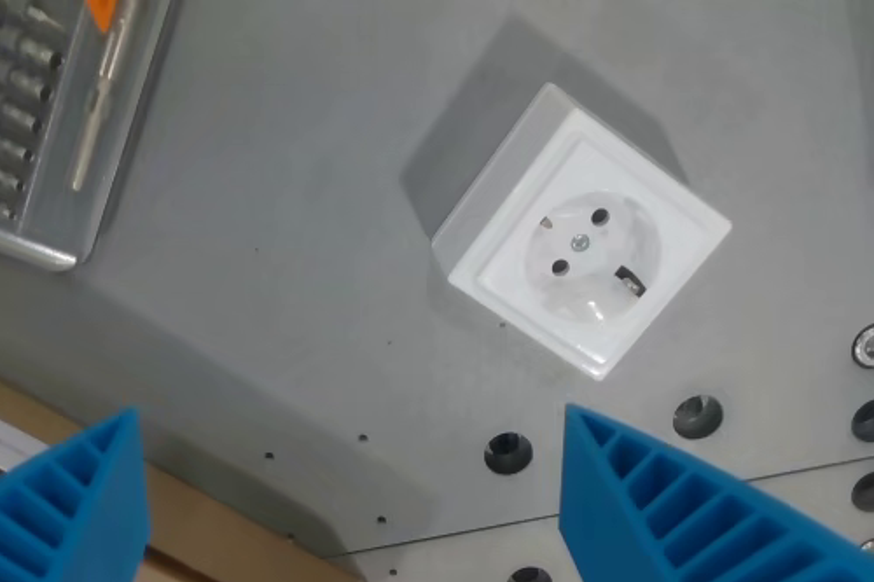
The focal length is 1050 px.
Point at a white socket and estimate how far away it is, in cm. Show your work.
Location: (570, 228)
Endpoints: (484, 170), (662, 308)
Apparent size = sqrt((662 - 484)**2 + (308 - 170)**2) = 225 px
Physical size ~ 7.2 cm
Distance from the camera = focal length * physical size / apparent size = 1050 * 7.2 / 225 = 33.6 cm
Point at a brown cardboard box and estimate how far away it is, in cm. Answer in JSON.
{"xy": [215, 565], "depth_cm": 36.4}
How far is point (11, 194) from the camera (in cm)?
33.9
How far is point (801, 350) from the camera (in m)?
0.38
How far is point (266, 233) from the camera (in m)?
0.36
